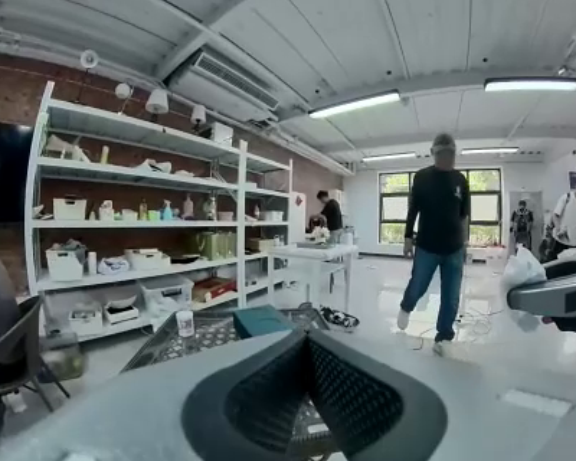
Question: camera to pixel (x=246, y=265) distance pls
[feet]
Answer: 10 ft

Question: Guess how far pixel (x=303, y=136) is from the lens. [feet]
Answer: 14 ft

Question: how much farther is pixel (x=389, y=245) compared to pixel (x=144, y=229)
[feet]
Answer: 11 ft

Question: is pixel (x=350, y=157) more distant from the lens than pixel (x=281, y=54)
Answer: yes

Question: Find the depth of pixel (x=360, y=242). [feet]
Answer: 20 ft

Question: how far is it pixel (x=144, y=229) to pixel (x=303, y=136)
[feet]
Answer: 11 ft

